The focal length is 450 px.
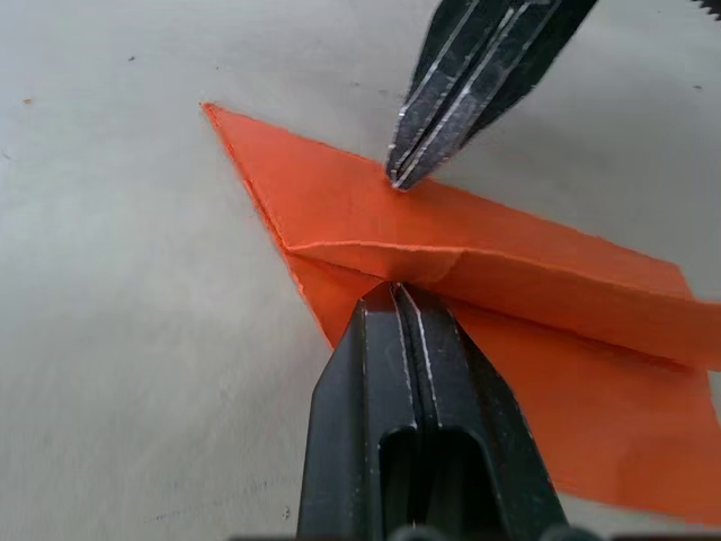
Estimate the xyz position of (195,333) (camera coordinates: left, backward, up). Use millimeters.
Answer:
(34, -90, -13)

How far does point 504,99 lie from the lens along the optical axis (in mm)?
99

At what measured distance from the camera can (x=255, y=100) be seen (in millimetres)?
127

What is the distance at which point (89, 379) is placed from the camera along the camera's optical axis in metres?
0.083

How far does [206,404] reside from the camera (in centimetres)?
8.4

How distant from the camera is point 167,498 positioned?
7.6cm

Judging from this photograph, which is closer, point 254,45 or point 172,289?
point 172,289

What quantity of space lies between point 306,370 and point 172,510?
33 millimetres

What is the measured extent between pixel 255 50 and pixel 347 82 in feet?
0.104

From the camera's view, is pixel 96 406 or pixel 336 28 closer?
pixel 96 406

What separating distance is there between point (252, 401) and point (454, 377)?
1.65 inches

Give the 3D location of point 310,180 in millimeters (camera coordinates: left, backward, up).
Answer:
(13, -113, 23)

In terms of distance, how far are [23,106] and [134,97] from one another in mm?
27

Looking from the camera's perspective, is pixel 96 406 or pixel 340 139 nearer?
pixel 96 406

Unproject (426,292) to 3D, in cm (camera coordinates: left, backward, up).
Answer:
(-1.2, -8.4, -0.4)

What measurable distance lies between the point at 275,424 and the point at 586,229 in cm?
10.3

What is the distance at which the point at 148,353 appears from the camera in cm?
8.7

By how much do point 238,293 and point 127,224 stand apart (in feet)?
0.101

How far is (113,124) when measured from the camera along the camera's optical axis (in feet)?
0.377

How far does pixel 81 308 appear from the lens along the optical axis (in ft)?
0.291

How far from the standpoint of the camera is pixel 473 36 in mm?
96
